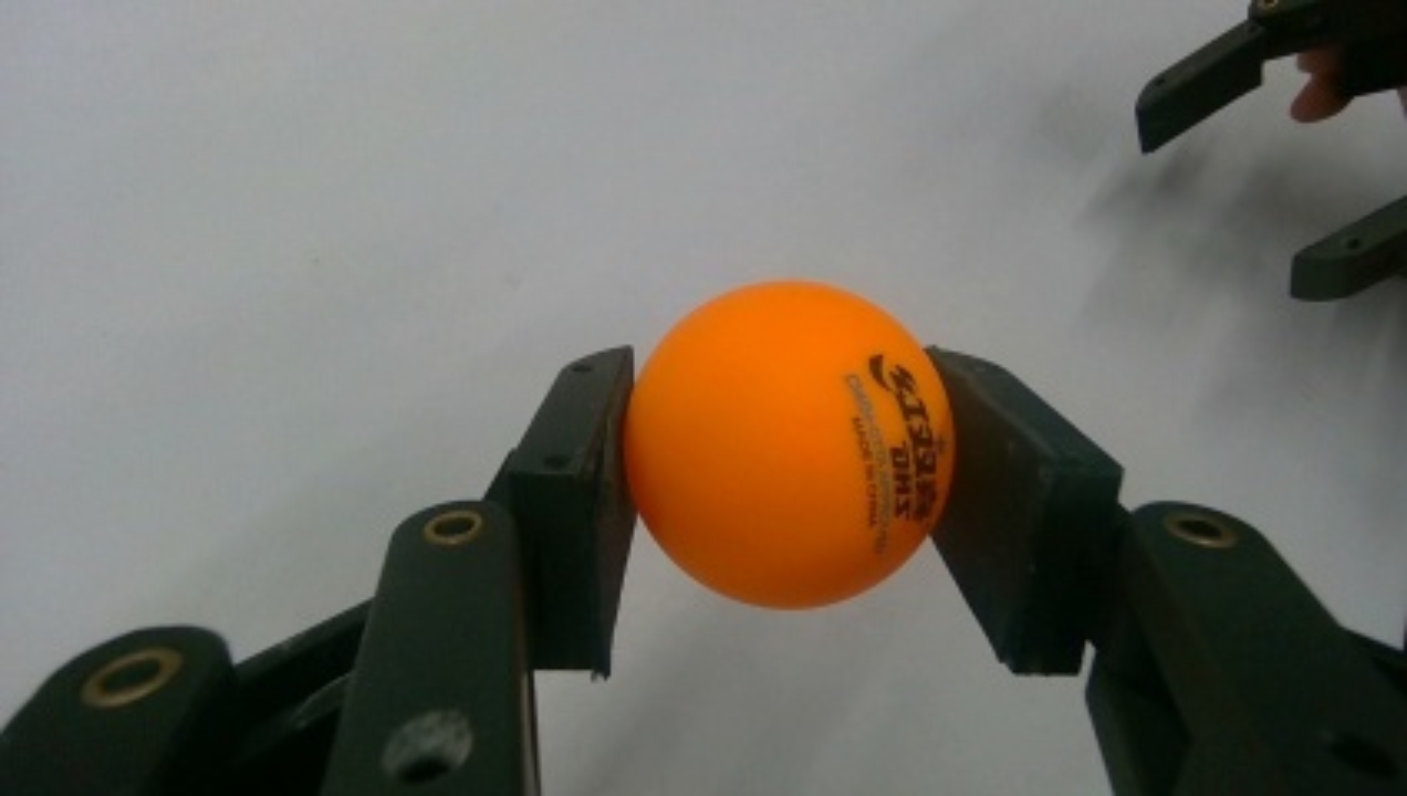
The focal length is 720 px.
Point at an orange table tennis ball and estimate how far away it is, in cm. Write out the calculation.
Pixel: (788, 416)
Opposite edges: (625, 444), (950, 444)
Span in the image = 950 - 625 = 325 px
Real span ≈ 4.0 cm
Distance = focal length * real span / span in the image = 720 * 4.0 / 325 = 8.9 cm
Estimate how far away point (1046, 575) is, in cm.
7.6
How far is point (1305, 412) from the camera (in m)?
0.23
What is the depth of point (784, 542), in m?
0.08
